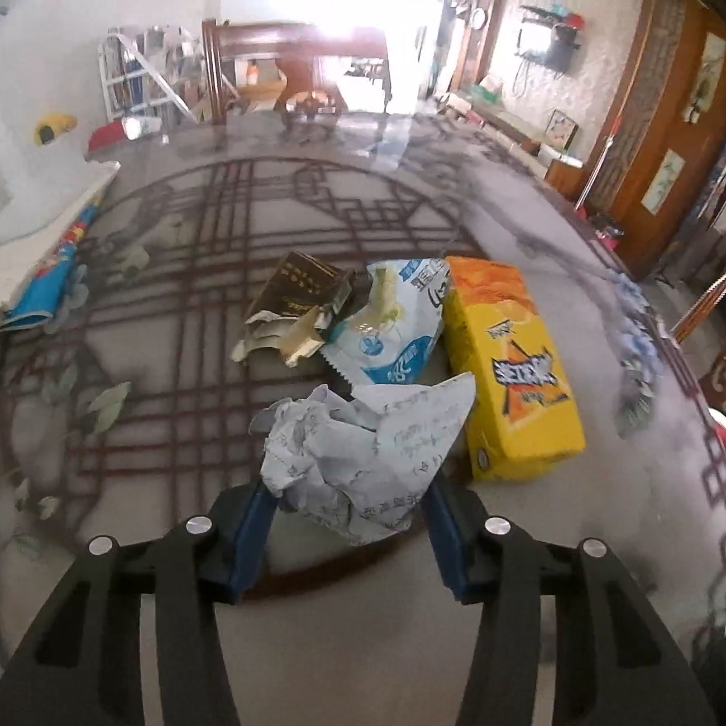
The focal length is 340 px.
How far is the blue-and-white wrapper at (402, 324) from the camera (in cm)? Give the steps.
True size ≈ 4.3 cm
Edges: (364, 304), (436, 342)
Size in pixels = √((436 − 364)² + (342 − 304)²) = 81 px
Distance = focal length × true size / size in pixels = 340 × 4.3 / 81 = 18.0 cm
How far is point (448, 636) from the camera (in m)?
0.122
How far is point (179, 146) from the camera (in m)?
0.375
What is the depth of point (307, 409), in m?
0.109
